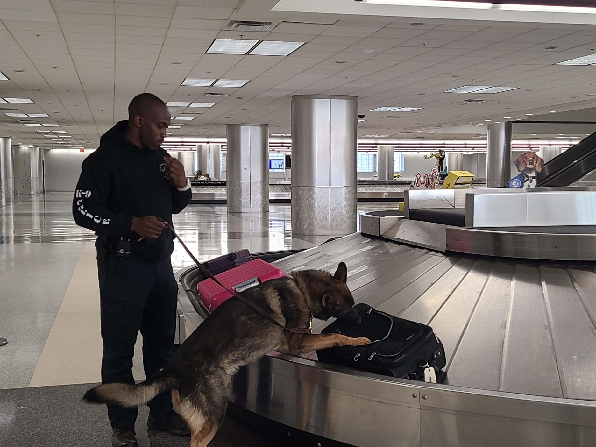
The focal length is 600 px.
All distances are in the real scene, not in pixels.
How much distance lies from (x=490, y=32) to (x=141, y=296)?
25.2 ft

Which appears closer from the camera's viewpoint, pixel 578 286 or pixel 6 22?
pixel 578 286

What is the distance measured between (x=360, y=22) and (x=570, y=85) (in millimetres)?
9005

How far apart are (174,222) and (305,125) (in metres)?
5.37

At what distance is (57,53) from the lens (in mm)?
10359

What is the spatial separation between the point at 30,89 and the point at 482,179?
142ft

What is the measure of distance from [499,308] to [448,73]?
9909mm

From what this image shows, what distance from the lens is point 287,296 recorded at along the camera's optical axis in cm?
294

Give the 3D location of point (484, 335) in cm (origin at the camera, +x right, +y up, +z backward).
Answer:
(106, -64, -342)

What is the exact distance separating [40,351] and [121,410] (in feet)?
7.50

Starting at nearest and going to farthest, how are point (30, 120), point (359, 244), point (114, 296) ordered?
point (114, 296) < point (359, 244) < point (30, 120)

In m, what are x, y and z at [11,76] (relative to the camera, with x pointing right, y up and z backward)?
(-6.16, 3.16, -12.76)

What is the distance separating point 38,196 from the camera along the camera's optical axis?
139 ft

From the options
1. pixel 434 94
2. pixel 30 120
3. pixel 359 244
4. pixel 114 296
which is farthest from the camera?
pixel 30 120

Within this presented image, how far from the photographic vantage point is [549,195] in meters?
5.13

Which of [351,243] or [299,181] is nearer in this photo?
[351,243]

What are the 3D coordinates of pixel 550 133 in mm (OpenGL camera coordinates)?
(13063, 4668, -31099)

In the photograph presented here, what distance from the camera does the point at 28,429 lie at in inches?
133

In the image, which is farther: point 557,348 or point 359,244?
point 359,244

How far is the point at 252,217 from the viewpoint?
68.3ft

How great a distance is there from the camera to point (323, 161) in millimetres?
16003

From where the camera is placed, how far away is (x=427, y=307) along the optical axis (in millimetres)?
3910

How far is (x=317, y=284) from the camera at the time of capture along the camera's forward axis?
303 centimetres
